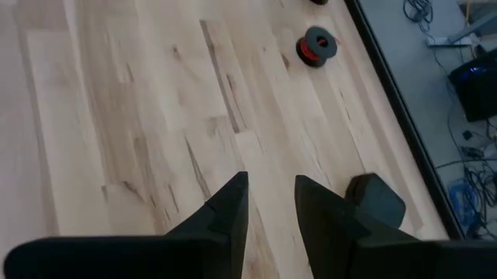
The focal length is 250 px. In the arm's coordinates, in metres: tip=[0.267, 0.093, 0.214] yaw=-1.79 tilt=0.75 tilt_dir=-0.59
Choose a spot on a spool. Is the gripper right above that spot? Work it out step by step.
Spool: pixel (316, 45)
Spot straight below the gripper: (199, 212)
Error right in the picture ≈ 0.180 m
Error up in the picture ≈ 0.283 m
Picture right, in the arm's axes = (cos(yaw), sin(yaw)) = (cos(-1.79), sin(-1.79)) = (-0.217, -0.976)
Picture up, in the arm's axes = (-sin(yaw), cos(yaw)) = (0.976, -0.217)
Move = error right * picture right + error up * picture up = 0.180 * (-0.217, -0.976) + 0.283 * (0.976, -0.217) = (0.237, -0.237) m
Target = tip + move = (0.267, 0.093) + (0.237, -0.237) = (0.504, -0.144) m
Distance to move = sqrt(0.237^2 + (-0.237)^2) = 0.335 m
Lined up (within 0.02 m)? 0.335 >= 0.02, so no
